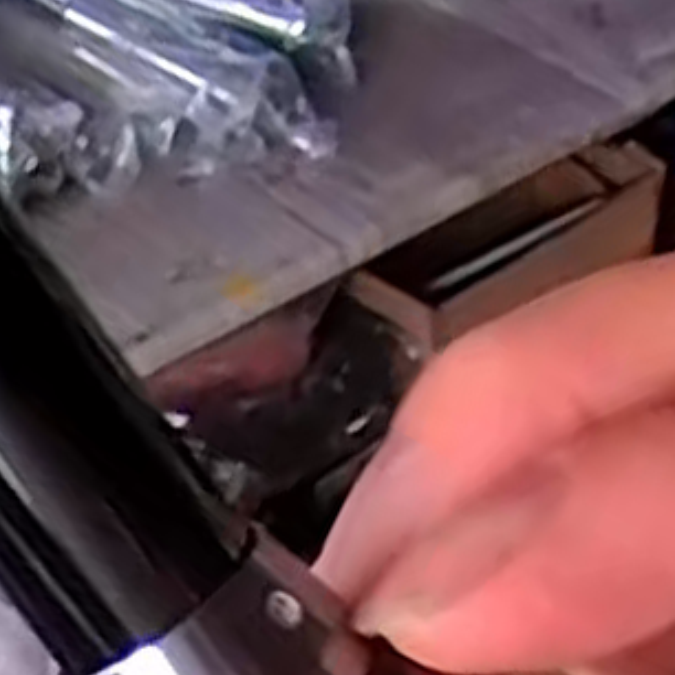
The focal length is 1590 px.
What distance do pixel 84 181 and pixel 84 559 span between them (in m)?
0.433

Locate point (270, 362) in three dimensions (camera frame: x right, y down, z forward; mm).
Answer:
(-49, 18, 1172)

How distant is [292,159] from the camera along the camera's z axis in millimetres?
532

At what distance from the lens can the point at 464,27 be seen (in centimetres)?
59.7

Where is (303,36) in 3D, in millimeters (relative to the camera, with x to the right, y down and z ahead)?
(-12, -106, 556)

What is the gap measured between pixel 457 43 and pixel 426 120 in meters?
0.050

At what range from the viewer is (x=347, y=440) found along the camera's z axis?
124.3cm

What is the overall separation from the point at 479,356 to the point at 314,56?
44.2cm

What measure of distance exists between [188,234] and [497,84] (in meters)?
0.131

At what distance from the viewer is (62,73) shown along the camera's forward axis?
0.551 meters

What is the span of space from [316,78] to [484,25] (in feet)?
0.272

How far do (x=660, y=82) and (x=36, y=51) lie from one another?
8.80 inches

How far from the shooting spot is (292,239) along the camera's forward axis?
1.652 ft

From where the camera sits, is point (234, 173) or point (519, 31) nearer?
point (234, 173)

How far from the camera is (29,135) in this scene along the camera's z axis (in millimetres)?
504

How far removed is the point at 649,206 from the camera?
1.347m

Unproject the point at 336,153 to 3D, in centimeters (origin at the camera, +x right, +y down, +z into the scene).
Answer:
(0.0, -6.2, 53.5)

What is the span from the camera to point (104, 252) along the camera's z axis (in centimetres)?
50.1

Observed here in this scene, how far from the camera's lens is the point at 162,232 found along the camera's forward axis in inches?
20.17
